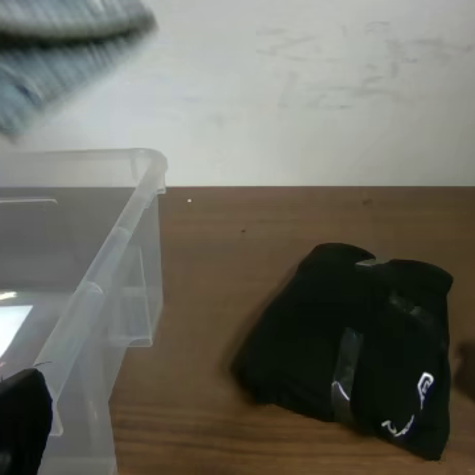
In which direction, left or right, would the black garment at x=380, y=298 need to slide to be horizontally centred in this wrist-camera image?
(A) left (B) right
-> A
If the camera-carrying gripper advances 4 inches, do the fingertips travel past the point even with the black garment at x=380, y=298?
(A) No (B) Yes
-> A
